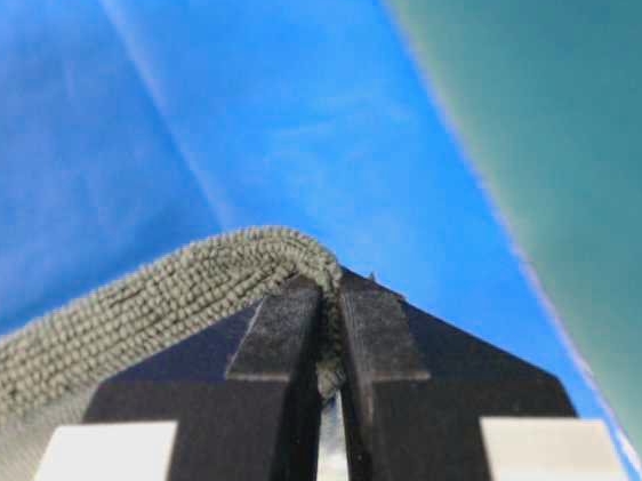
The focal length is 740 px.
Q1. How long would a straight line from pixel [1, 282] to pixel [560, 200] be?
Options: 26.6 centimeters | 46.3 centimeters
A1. 26.6 centimeters

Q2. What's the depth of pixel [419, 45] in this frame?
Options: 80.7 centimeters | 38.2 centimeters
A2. 38.2 centimeters

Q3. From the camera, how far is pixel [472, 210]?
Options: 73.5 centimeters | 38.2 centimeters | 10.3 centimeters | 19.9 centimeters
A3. 38.2 centimeters

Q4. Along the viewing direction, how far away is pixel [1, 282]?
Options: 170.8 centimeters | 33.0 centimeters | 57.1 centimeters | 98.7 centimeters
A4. 33.0 centimeters

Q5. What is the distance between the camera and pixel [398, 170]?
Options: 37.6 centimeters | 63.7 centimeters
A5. 37.6 centimeters

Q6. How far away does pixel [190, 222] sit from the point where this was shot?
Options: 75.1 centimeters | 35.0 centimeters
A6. 35.0 centimeters

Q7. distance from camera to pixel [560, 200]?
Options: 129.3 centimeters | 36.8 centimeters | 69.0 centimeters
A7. 36.8 centimeters

